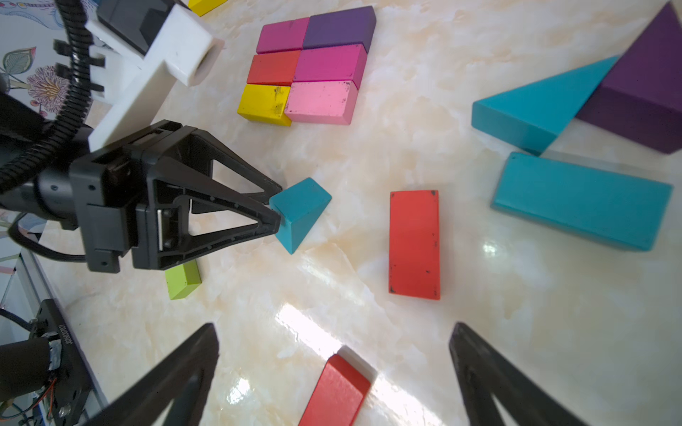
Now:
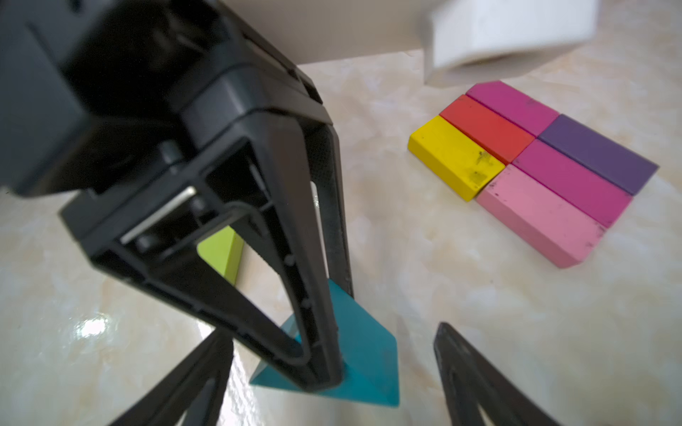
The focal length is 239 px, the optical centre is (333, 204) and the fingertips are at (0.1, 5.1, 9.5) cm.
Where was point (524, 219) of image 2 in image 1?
[309, 113]
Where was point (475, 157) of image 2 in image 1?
[273, 95]
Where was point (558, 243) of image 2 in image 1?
[330, 114]
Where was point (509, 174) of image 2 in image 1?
[293, 90]
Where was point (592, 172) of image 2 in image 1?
[335, 46]
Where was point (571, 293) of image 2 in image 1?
[358, 135]
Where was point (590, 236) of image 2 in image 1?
[343, 94]
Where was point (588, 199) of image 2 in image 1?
[337, 69]
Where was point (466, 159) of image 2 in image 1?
[269, 102]
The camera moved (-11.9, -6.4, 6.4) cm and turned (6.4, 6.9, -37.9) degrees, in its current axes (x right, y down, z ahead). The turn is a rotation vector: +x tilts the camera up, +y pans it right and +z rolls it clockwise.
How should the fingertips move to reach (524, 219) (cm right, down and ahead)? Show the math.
Match in image 1: (309, 113)
Lens distortion: small
Without the rotation = (309, 113) rotated by (-6.4, -6.9, 37.9) degrees = (334, 136)
Parallax in x = 334 - 524 = -190 px
Pixels from centre = 334 - 333 = 1 px
Depth = (focal length * move right - pixels from centre * move ahead) / parallax = (239 * (-11.9) - 1 * 6.4) / (-190) = (-2844.1 - 6.4) / (-190) = -2850.5 / (-190) = 15.0 cm
Right of the camera = (x - centre x) * depth / focal length = (524 - 333) * 15.0 / 239 = 12.0 cm
Down from the camera = (y - centre y) * depth / focal length = (219 - 204) * 15.0 / 239 = 0.9 cm
Offset = (right, down, depth) - fingertips = (12.0, 0.9, 15.0) - (0.1, 5.1, 9.5) = (11.9, -4.2, 5.5) cm
Between the fingers? no
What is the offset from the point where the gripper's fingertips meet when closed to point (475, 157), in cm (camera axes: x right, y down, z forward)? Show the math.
Match in image 1: (273, 95)
Lens distortion: small
Without the rotation = (273, 95) rotated by (-6.4, -6.9, 37.9) degrees = (317, 100)
Parallax in x = 317 - 475 = -158 px
Pixels from centre = 317 - 333 = -16 px
Depth = (focal length * move right - pixels from centre * move ahead) / parallax = (239 * (-11.9) - (-16) * 6.4) / (-158) = (-2844.1 - (-102.4)) / (-158) = -2741.7 / (-158) = 17.4 cm
Right of the camera ≈ 10.4 cm
Down from the camera ≈ -3.2 cm
Offset = (right, down, depth) - fingertips = (10.4, -3.2, 17.4) - (0.1, 5.1, 9.5) = (10.3, -8.3, 7.9) cm
Between the fingers? no
